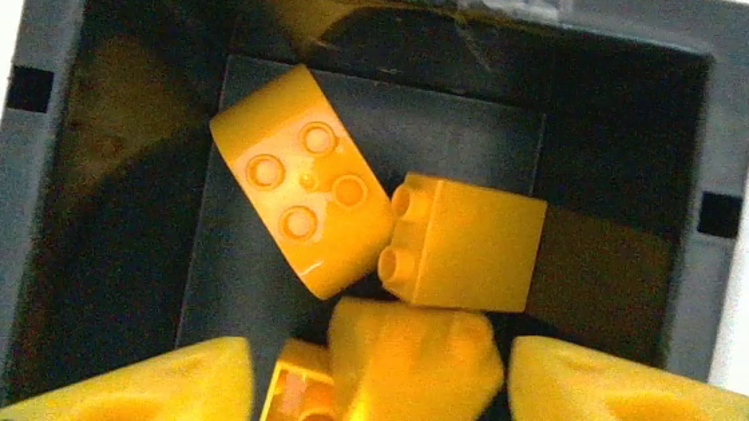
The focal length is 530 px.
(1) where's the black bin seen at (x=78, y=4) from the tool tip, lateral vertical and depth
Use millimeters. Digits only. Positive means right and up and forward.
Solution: (-48, 59, 17)
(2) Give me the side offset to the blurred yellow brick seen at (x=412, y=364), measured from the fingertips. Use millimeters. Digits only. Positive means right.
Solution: 7
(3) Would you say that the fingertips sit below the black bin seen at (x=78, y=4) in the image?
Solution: yes
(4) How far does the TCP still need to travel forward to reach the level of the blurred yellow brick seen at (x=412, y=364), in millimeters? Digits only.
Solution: 18
